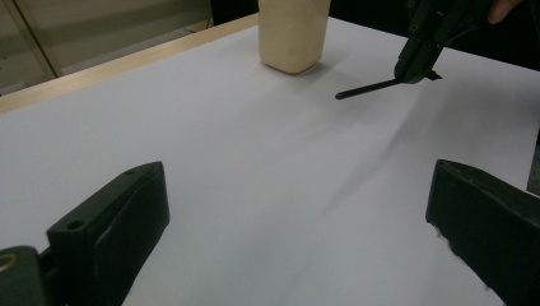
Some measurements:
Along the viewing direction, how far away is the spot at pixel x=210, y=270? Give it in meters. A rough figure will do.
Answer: Approximately 0.20 m.
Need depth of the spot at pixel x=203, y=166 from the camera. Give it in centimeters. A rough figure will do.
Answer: Approximately 28 cm.
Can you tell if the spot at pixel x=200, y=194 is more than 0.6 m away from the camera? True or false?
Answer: False.
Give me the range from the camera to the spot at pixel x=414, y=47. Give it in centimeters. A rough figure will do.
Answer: Approximately 25 cm.
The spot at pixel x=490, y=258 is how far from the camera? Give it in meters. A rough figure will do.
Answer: Approximately 0.07 m.
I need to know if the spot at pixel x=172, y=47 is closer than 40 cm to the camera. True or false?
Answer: False.
